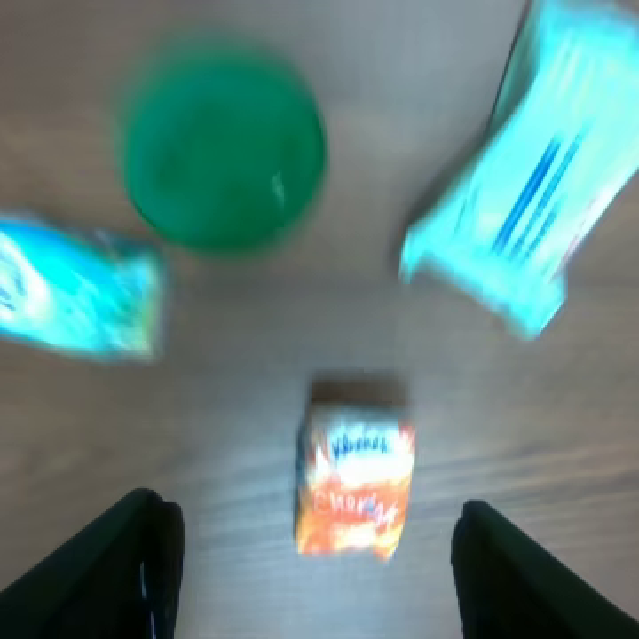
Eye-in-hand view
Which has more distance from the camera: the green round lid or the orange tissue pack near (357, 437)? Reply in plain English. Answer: The more distant is the orange tissue pack.
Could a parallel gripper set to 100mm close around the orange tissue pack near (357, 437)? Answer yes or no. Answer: Yes
